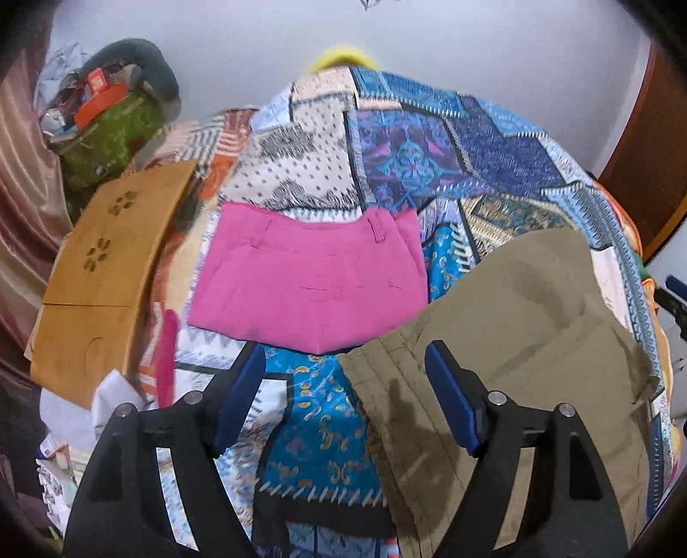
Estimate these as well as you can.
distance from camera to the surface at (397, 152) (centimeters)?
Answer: Approx. 39.6 cm.
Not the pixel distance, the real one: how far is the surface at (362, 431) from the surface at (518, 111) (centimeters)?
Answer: Approx. 177.4 cm.
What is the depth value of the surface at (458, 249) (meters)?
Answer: Approx. 0.251 m.
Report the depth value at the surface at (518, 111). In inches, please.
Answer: Approx. 43.1 in.
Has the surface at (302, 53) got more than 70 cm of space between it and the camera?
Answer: Yes.
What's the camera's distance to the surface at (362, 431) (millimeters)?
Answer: Approx. 175 mm.
